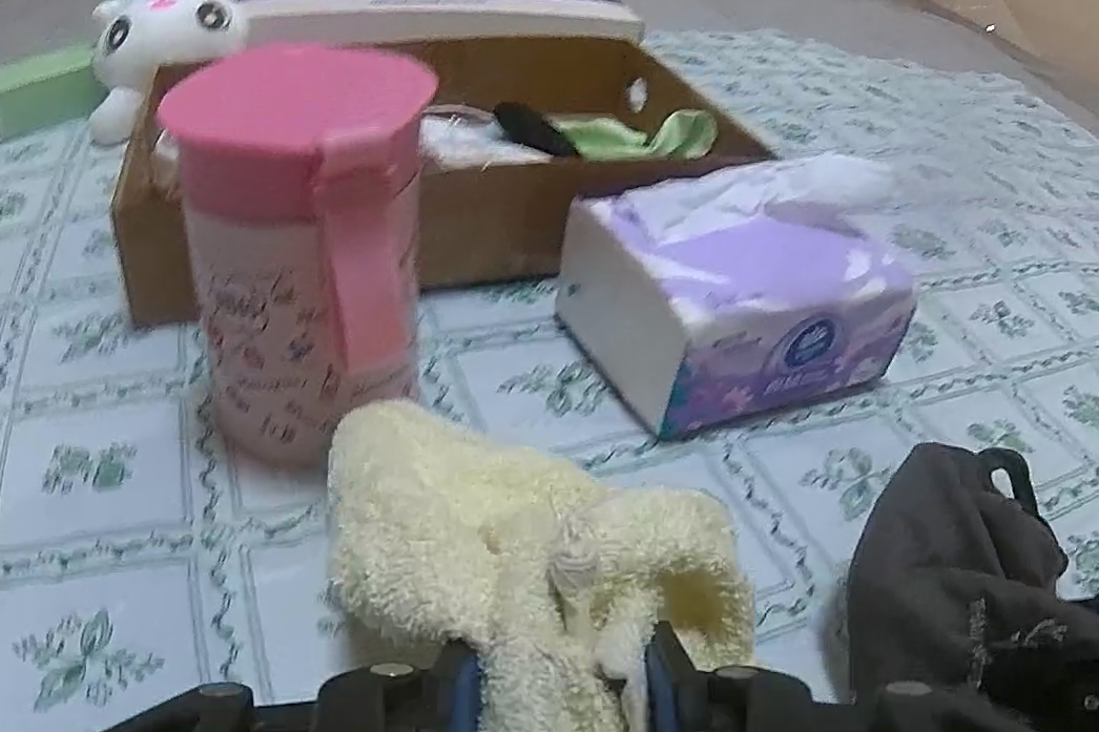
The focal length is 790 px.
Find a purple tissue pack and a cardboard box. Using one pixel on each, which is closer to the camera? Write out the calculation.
Purple tissue pack: at (747, 308), depth: about 29.0 cm
Cardboard box: at (484, 224), depth: about 35.6 cm
Compare the depths: 29.0 < 35.6
Closer to the camera: purple tissue pack
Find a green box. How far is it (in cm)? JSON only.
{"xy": [43, 98], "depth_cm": 46.8}
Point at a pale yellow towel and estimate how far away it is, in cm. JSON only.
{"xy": [484, 539], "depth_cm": 15.4}
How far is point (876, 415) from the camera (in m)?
0.351
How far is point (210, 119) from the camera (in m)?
0.206
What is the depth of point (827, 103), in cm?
66.9
